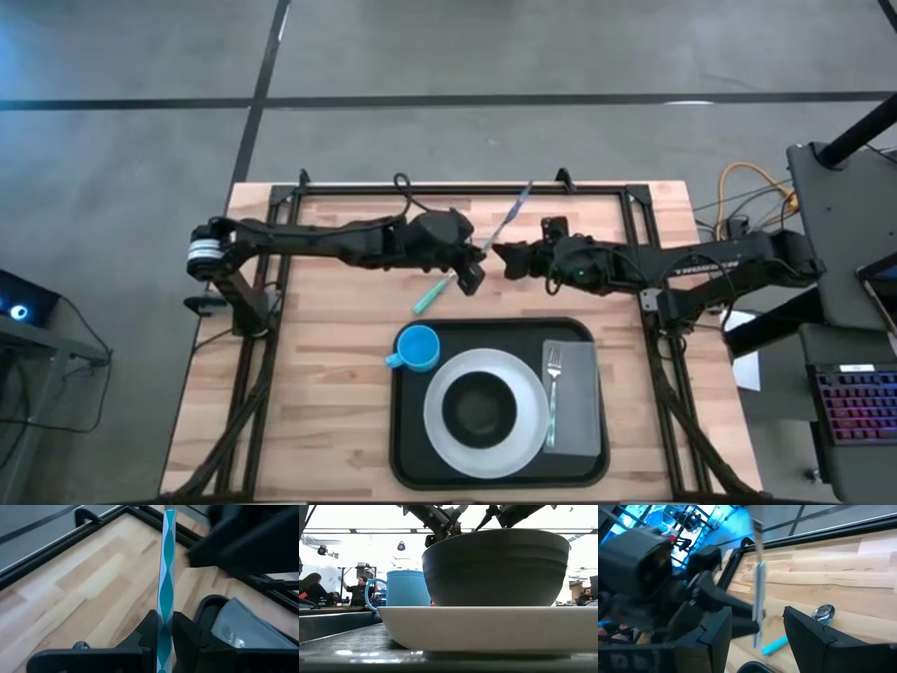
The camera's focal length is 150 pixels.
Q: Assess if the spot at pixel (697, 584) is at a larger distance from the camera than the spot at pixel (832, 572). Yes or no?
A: no
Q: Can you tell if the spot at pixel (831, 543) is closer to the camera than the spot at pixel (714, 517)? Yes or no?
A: yes
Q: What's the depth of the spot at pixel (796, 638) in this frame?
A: That's 0.087 metres.
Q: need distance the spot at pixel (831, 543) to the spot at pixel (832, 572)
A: ~0.087 metres
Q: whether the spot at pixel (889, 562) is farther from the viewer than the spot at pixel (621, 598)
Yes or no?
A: yes
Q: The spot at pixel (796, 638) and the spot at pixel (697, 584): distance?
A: approx 0.113 metres
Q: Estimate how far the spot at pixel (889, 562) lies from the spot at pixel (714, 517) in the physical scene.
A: Roughly 4.696 metres.
